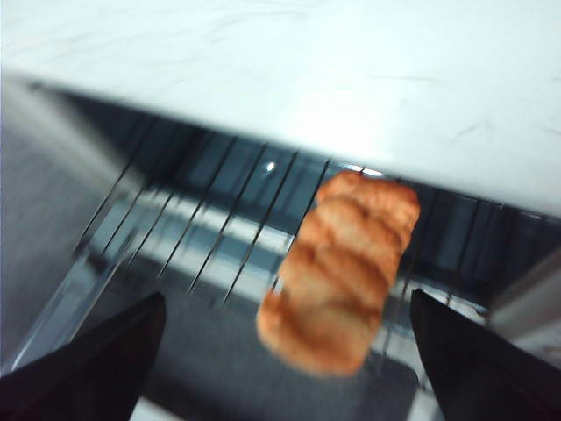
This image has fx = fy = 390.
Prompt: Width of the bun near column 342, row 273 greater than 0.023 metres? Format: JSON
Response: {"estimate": true}

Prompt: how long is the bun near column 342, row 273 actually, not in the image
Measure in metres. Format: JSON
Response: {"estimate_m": 0.095}

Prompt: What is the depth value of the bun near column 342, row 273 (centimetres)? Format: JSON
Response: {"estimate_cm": 17.9}

